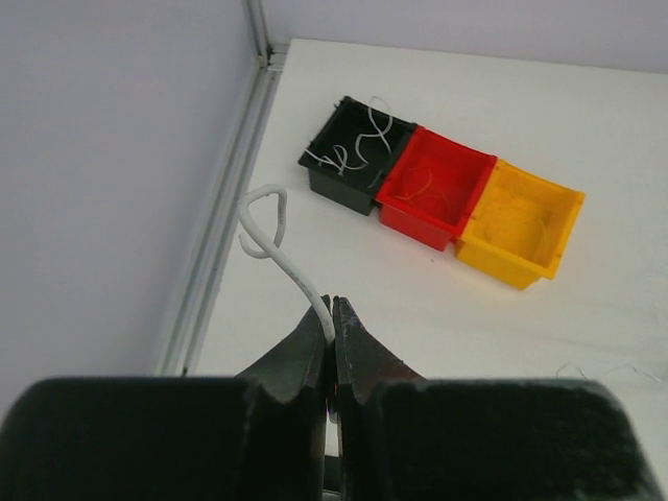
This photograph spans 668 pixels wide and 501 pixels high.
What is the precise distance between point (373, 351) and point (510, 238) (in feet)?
1.844

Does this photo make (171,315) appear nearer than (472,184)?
Yes

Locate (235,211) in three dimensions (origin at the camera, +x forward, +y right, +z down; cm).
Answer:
(64.3, -15.9, -7.2)

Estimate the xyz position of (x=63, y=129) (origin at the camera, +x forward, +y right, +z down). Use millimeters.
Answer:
(356, -241, -112)

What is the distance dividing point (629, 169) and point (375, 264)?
0.433 meters

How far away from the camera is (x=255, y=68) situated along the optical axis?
0.778 m

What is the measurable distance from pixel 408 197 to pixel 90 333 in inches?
17.79

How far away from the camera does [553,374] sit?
51.6 cm

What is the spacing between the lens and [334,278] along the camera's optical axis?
1.893 ft

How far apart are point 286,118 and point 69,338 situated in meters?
0.470

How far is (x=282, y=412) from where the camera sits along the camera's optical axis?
1.69 inches

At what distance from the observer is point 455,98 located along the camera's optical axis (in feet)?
2.301

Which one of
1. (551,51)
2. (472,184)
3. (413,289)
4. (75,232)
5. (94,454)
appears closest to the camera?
(94,454)

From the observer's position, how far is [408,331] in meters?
0.543

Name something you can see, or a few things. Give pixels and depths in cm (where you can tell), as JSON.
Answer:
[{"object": "table", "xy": [418, 313], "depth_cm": 55.3}, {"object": "white wire", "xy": [272, 231]}]

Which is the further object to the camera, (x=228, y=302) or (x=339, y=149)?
(x=339, y=149)

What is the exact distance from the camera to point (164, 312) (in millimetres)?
578

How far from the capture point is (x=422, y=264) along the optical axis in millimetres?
581
